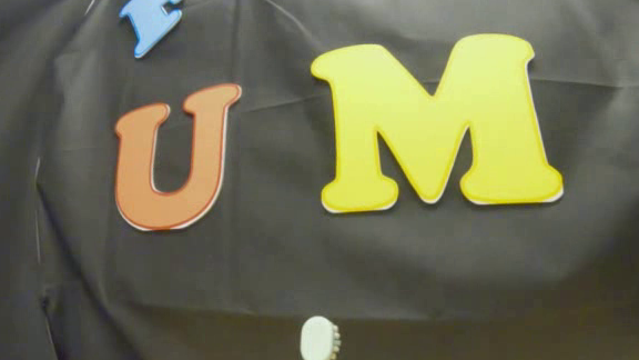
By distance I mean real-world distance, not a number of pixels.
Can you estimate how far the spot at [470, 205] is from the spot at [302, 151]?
About 27.5 cm, straight-line.
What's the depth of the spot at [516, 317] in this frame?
The camera is 41.8 cm from the spot at [516, 317].
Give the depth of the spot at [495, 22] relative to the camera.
Roughly 51.3 cm.
